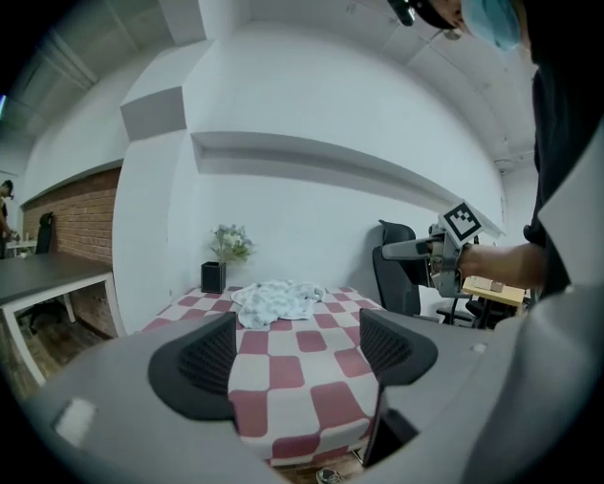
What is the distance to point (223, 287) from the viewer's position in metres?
0.575

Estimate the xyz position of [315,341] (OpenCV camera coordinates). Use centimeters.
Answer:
(3.6, 25.6, 32.9)

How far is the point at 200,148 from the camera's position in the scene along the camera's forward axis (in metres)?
0.599

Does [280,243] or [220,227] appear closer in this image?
[220,227]

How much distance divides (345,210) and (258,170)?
54.1 centimetres

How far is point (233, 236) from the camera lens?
1.918ft

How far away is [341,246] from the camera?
0.820 m

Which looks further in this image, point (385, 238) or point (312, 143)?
point (385, 238)

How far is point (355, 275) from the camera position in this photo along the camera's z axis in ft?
2.770

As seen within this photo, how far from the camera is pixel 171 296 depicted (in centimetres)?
47.9

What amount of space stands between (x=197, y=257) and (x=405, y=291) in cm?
120.2

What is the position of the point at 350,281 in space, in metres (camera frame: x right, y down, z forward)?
(0.293, 0.242, 0.837)

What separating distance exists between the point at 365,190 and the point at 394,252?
0.730m

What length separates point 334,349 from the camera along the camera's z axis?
0.978 feet

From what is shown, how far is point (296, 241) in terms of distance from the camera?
2.514 ft

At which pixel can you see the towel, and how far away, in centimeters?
[276, 299], 47.2 centimeters

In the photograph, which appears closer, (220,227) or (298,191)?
(220,227)

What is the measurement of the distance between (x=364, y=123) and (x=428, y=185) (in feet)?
2.234
